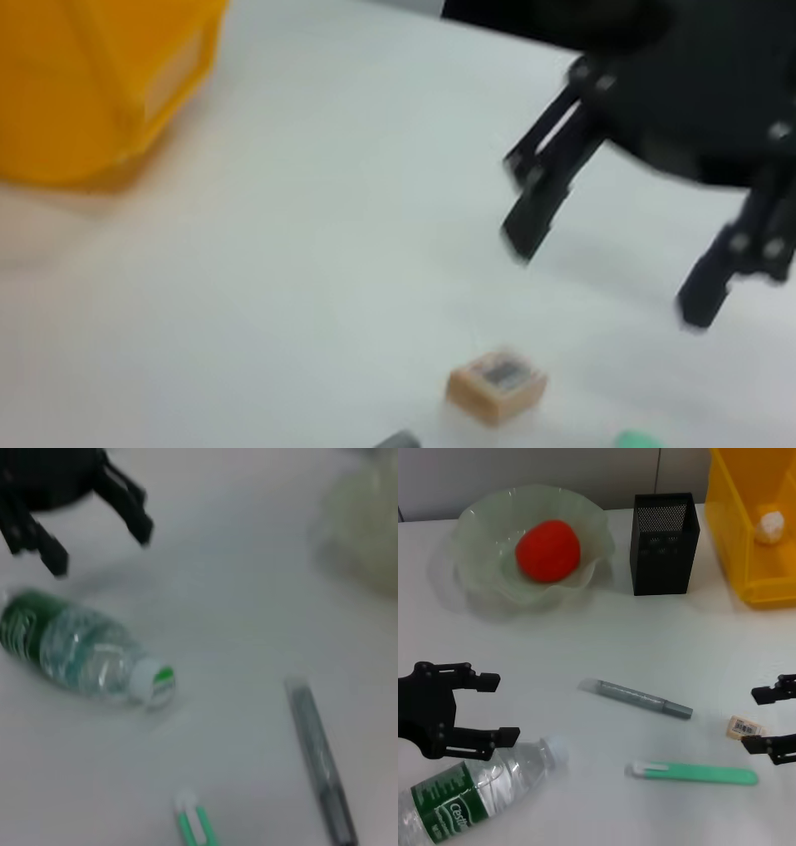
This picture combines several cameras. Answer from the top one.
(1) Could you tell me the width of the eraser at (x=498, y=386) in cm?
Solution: 2.7
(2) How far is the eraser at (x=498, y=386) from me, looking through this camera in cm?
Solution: 43.0
